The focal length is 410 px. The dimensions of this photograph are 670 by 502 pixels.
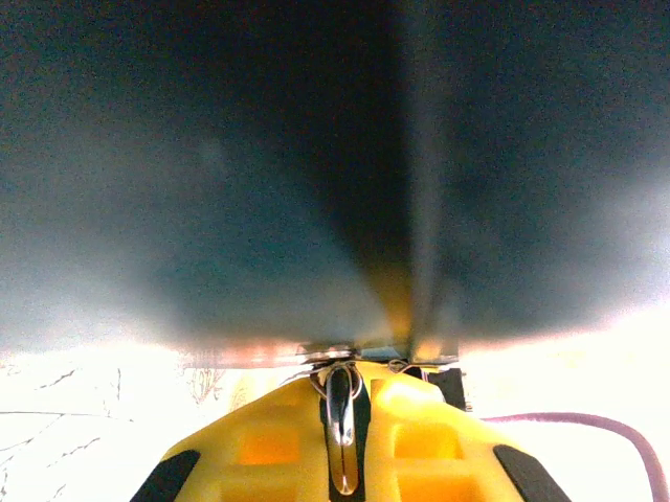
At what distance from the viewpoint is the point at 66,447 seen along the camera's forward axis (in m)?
0.100

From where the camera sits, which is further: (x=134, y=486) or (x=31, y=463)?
(x=134, y=486)

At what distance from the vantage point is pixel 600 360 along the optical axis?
1.763 feet

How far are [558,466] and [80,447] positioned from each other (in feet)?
1.910

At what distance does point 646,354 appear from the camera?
53.1 centimetres

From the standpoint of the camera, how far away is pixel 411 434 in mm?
72

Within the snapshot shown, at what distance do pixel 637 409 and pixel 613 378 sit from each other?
43mm

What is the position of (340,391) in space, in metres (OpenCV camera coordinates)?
(0.000, 0.026, 0.077)

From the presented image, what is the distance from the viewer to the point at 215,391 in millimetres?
178

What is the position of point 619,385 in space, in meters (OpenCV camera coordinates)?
(0.366, 0.174, 0.526)

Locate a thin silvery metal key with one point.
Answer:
(340,429)

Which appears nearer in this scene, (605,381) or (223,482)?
(223,482)

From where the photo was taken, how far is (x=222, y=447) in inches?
2.55

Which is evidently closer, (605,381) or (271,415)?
(271,415)

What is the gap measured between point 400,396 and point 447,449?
0.014 metres

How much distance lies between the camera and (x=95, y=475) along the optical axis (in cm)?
11.1

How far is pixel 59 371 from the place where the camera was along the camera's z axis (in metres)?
0.096

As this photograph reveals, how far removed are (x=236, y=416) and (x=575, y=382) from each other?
585 millimetres
